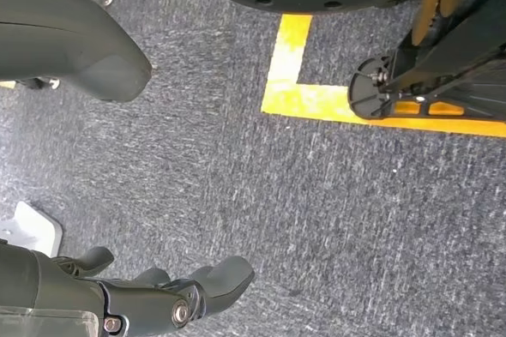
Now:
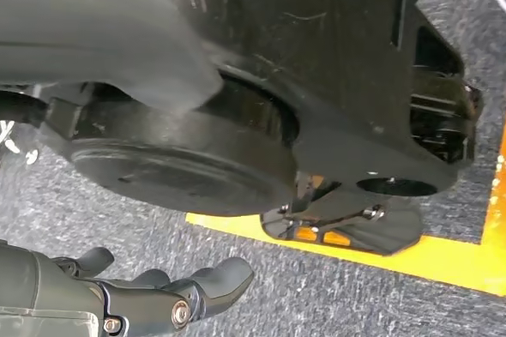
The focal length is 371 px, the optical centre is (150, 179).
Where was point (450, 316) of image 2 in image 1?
out of view
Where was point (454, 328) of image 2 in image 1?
out of view
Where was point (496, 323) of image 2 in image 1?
out of view
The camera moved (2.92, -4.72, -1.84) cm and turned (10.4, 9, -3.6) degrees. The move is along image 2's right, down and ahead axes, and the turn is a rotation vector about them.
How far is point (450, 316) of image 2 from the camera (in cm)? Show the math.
Same point in image 1: out of view, so can't triangulate
Depth ≈ 42.9 cm
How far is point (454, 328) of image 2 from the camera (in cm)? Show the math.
Same point in image 1: out of view, so can't triangulate
Depth ≈ 42.5 cm
